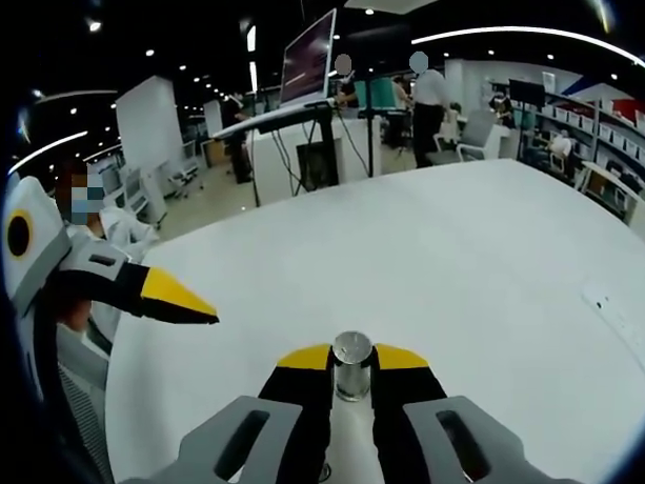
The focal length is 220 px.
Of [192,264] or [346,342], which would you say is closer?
[346,342]

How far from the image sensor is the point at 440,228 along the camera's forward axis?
27.8 cm

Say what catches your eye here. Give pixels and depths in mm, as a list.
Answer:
- metal pin (354, 382): 111 mm

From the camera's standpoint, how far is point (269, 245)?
302mm

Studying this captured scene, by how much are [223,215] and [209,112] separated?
3.34 meters

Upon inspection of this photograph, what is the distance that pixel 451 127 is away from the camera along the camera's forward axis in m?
2.65

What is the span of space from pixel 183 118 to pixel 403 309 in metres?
5.09

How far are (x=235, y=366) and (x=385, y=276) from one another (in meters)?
0.17

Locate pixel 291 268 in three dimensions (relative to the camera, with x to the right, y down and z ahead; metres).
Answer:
(-0.035, 0.031, 0.255)

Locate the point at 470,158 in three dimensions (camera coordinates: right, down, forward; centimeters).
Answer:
(122.6, -71.7, 147.0)

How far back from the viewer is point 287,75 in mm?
556

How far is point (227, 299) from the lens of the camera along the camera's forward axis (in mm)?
226

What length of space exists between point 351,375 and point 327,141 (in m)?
0.66

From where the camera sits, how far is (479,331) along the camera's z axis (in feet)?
0.48

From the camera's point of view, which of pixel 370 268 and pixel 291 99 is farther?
pixel 291 99

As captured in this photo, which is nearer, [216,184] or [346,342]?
[346,342]

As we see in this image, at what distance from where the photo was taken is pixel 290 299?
21.6cm

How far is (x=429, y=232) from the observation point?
275 millimetres
